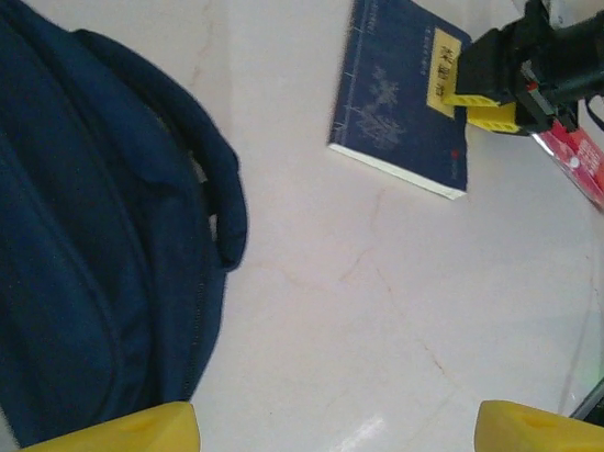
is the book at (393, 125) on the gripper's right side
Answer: Yes.
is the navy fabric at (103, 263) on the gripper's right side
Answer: No.
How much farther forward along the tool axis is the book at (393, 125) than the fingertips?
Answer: 0.310 m or so.
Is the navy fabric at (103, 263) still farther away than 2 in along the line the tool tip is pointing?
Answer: Yes.
